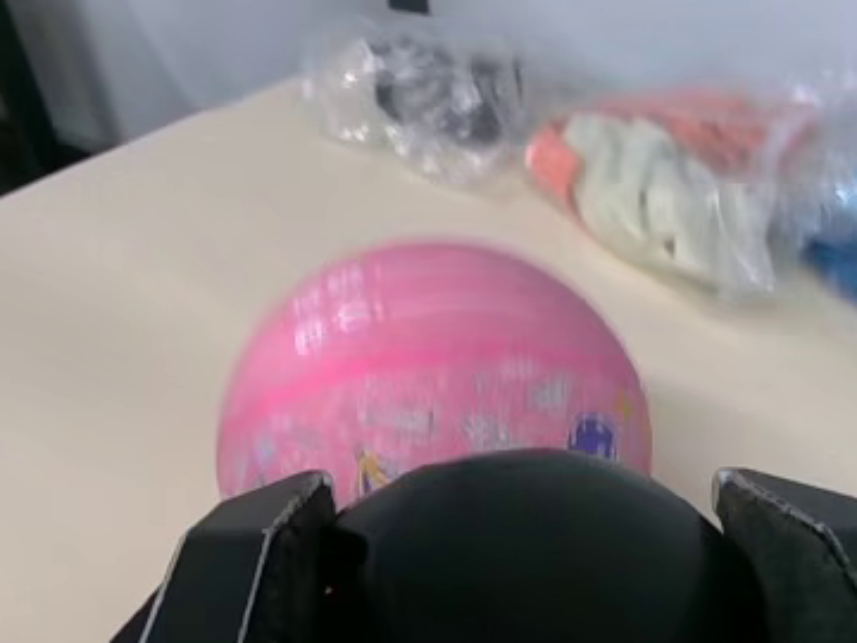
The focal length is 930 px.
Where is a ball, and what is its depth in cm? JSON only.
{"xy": [424, 353], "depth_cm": 33.0}
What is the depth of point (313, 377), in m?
0.34
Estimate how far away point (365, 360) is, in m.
0.33
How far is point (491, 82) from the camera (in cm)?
73.2
